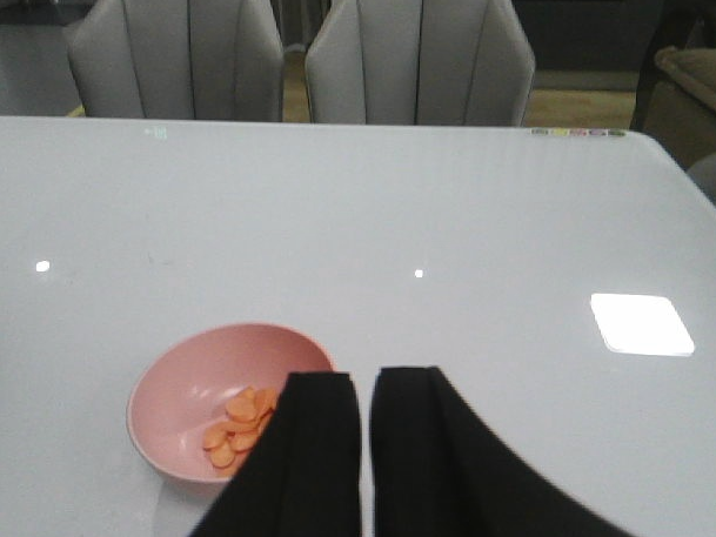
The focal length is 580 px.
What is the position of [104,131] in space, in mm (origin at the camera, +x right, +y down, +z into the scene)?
(-389, -211, 885)

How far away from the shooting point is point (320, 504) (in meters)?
0.08

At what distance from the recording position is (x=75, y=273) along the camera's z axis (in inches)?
23.04

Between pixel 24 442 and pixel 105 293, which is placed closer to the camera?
pixel 24 442

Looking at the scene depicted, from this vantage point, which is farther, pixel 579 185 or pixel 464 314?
pixel 579 185

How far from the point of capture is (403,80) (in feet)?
4.24

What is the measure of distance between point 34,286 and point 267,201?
265mm

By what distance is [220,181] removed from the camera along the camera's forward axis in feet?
2.45

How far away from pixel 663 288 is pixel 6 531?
0.57 m

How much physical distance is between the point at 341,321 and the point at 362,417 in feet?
0.36

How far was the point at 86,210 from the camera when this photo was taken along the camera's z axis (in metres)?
0.69

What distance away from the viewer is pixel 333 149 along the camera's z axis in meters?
0.82

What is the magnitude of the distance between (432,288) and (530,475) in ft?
1.60

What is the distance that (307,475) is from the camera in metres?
0.08

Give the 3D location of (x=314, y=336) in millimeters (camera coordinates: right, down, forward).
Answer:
(-38, 60, 507)

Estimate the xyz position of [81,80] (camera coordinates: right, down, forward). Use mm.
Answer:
(-611, -416, 1277)

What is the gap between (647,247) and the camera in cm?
62.3

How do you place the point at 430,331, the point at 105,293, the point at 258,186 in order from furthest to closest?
1. the point at 258,186
2. the point at 105,293
3. the point at 430,331

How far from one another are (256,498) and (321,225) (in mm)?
587

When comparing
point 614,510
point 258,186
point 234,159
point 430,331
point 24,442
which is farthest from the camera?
point 234,159

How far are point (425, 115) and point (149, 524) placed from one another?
111.2 centimetres

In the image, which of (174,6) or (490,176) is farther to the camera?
(174,6)

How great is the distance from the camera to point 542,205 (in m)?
0.69
